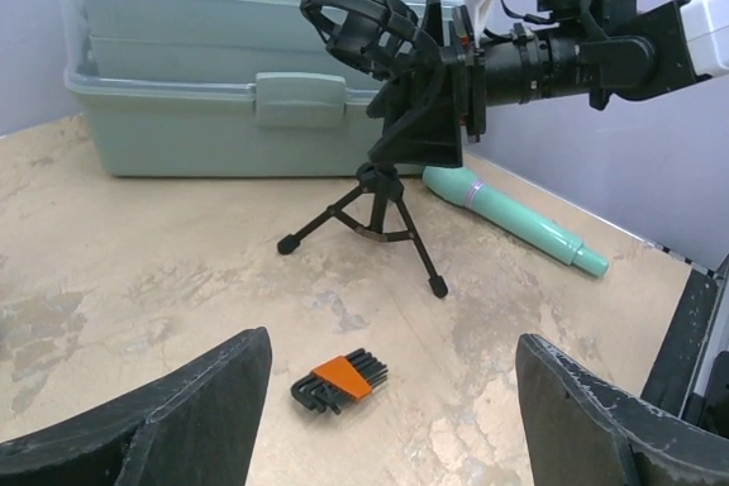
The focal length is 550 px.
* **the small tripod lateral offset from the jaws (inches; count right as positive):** -1.3
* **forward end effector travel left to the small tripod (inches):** 12.5
